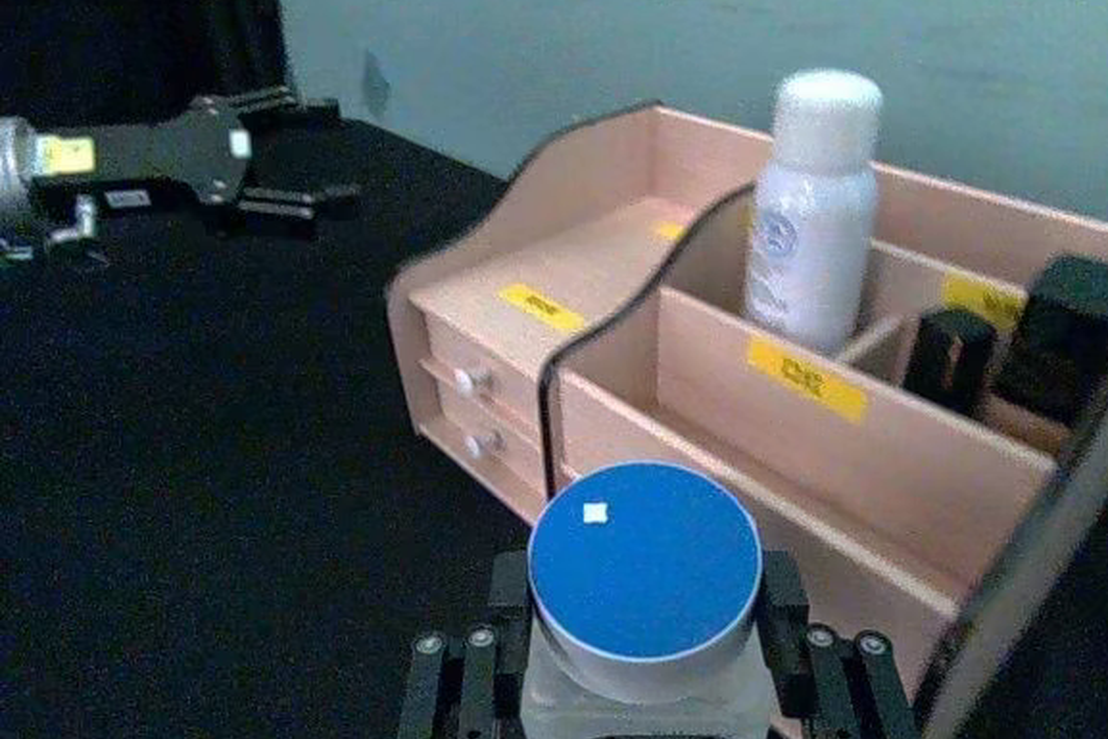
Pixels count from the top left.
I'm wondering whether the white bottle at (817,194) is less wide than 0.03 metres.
No
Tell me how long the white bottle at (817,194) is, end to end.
About 0.097 metres, I think.
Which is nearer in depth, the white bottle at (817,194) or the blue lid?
The blue lid is nearer.
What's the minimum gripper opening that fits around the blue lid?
It's about 0.044 metres across.
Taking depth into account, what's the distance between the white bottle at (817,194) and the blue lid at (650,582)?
That's roughly 0.166 metres.
